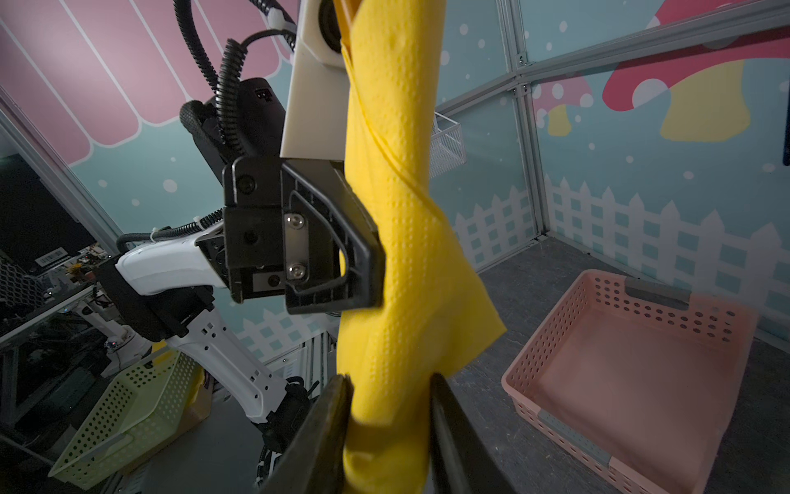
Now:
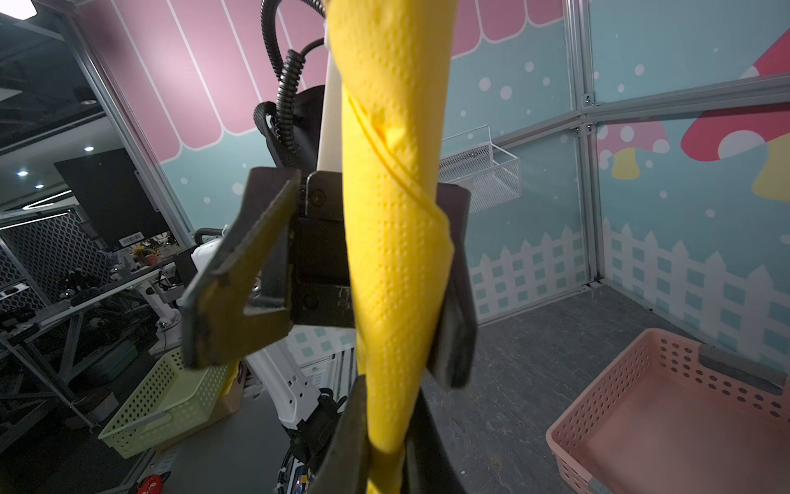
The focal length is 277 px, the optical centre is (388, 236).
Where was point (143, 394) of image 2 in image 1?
[97, 421]
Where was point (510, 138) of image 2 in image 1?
[452, 105]
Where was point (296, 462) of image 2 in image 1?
[274, 454]
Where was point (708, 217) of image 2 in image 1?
[628, 163]
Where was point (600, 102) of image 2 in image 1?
[532, 61]
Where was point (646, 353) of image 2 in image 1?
[584, 293]
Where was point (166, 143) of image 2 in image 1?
[72, 142]
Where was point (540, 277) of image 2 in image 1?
[493, 237]
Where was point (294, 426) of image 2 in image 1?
[263, 420]
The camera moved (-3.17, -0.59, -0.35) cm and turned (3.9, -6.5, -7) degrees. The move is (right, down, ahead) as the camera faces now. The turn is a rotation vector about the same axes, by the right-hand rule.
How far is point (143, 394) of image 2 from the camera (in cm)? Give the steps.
Match in image 1: (97, 421)
Lens distortion: small, but non-square pixels can throw off triangulation
Depth ≈ 72.7 cm
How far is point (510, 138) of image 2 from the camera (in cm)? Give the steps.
Match in image 1: (452, 105)
Lens distortion: small, but non-square pixels can throw off triangulation
Depth ≈ 67.2 cm
